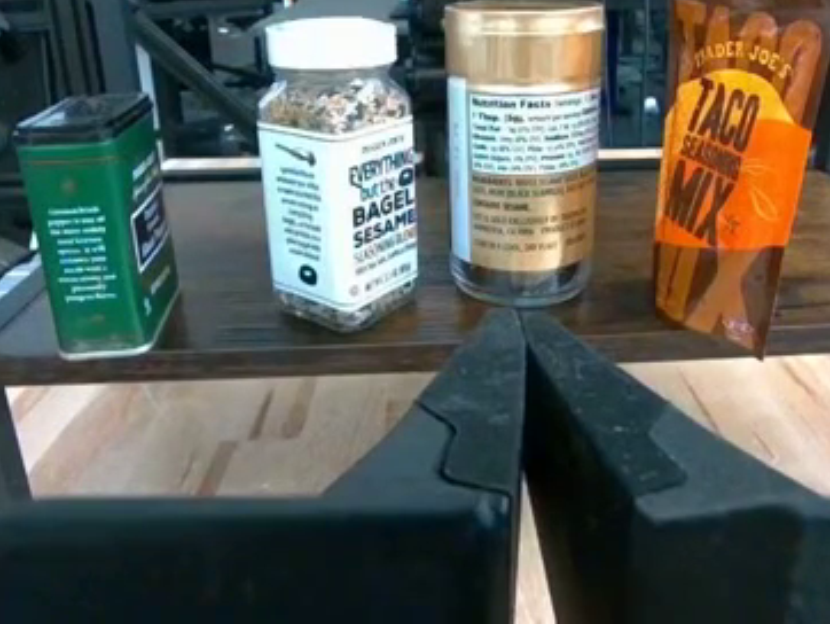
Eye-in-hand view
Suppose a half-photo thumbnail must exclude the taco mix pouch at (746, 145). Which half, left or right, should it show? left
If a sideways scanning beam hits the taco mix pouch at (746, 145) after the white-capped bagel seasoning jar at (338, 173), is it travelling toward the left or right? right
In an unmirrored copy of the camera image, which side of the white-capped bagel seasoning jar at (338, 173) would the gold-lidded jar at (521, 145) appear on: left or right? right
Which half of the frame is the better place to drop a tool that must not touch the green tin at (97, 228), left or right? right
